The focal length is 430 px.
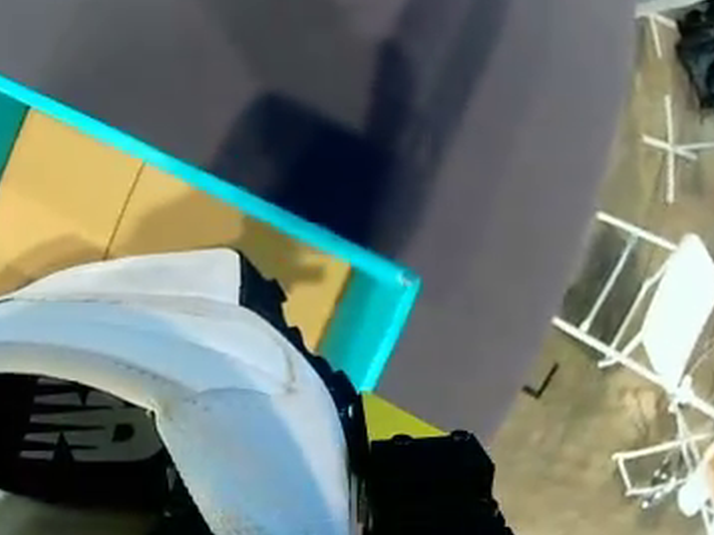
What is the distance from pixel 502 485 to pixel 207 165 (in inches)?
62.57

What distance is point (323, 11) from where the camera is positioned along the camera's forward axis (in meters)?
0.353

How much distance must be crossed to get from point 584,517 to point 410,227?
207.9 cm

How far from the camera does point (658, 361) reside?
3.192 ft

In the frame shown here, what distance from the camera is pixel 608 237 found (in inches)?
53.83

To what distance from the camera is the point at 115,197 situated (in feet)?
1.078

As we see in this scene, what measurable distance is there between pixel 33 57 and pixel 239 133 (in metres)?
0.245

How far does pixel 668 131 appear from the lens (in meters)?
1.409

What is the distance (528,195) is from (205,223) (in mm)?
324

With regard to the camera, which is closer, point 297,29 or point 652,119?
point 297,29

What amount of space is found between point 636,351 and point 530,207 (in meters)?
1.487

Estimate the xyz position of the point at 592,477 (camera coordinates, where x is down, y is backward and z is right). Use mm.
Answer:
(987, -1563, 1089)

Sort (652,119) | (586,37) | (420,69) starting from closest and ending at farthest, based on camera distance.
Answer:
(420,69), (586,37), (652,119)

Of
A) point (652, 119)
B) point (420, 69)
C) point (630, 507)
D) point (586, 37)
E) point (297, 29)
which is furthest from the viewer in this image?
point (630, 507)

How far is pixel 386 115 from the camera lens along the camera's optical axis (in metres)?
0.379

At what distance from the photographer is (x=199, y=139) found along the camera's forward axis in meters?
0.345

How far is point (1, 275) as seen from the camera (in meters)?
0.309

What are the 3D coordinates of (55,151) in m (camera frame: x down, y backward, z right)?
(-0.103, -0.310, -0.279)

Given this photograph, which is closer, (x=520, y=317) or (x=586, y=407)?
(x=520, y=317)

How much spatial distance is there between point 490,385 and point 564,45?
40.6 centimetres

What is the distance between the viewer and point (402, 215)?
15.48 inches

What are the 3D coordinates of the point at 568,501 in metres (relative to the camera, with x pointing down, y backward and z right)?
(1.086, -1.550, 0.972)

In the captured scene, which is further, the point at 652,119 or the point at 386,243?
the point at 652,119
